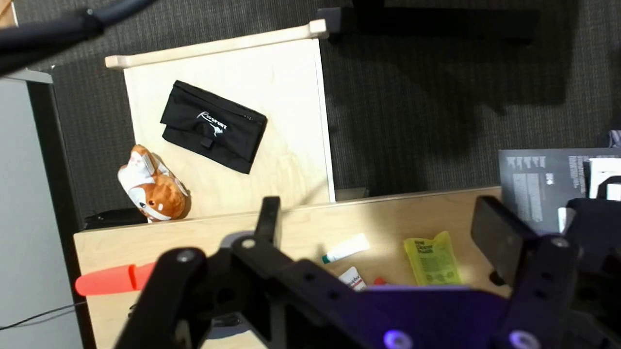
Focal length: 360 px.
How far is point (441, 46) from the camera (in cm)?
116.0
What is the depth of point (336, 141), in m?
1.27
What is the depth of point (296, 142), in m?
0.58
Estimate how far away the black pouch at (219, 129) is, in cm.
60.1
